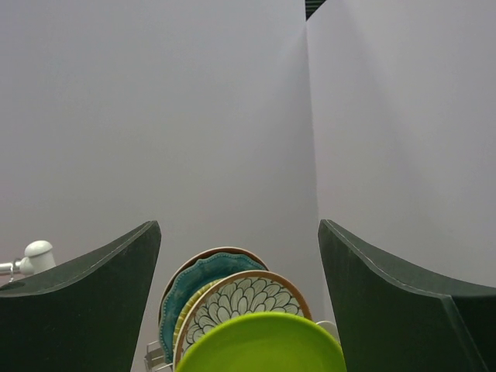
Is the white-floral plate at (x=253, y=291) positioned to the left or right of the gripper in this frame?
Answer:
Right
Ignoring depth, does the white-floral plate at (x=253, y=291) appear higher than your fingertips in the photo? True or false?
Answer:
False
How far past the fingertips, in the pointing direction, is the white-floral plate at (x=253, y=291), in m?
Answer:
0.085 m
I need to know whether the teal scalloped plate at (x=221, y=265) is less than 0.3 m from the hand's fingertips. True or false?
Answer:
False
